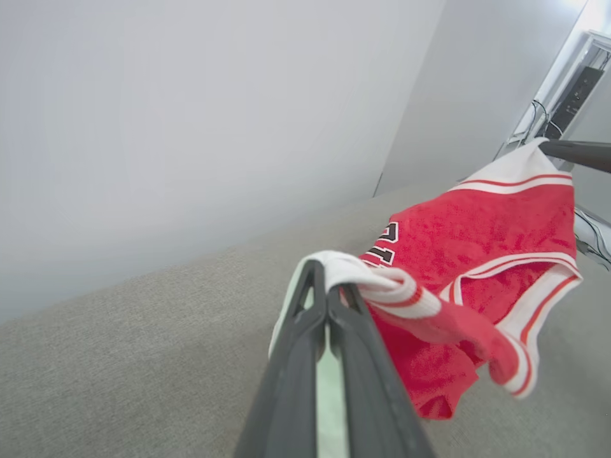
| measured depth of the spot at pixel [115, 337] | 28.0 centimetres |
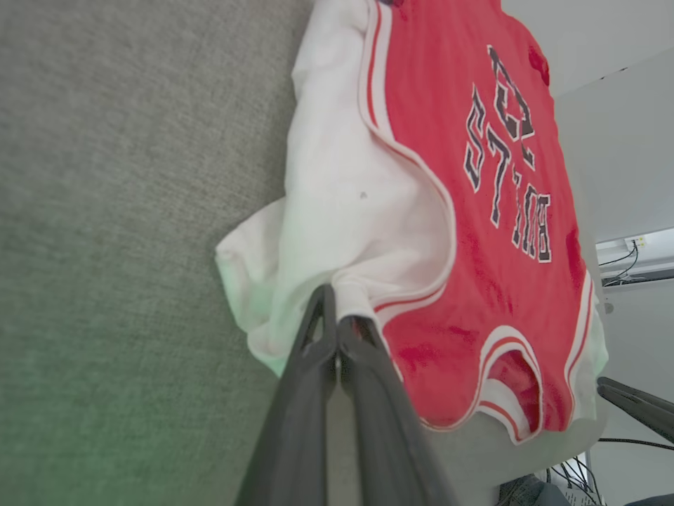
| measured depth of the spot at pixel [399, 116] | 16.1 centimetres |
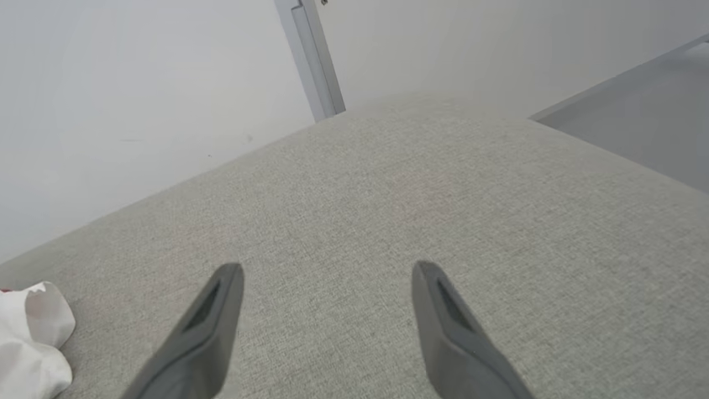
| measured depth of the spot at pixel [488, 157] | 32.0 centimetres |
